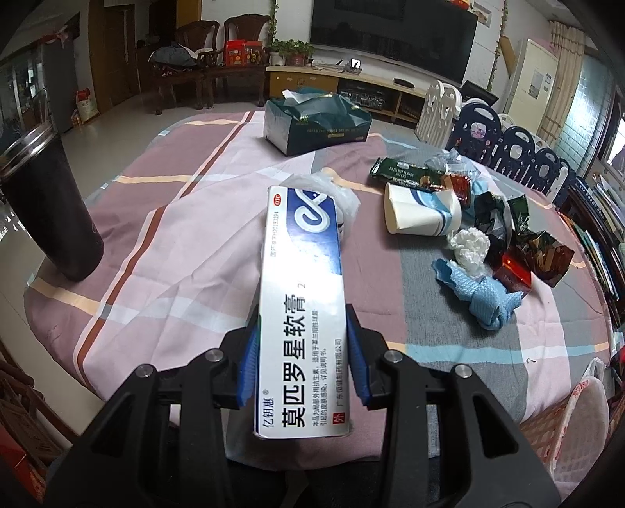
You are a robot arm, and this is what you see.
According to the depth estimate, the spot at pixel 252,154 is 32.8 centimeters from the camera.
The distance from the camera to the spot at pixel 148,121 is 179.1 centimeters.
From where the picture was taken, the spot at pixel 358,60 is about 172.0 centimeters away.
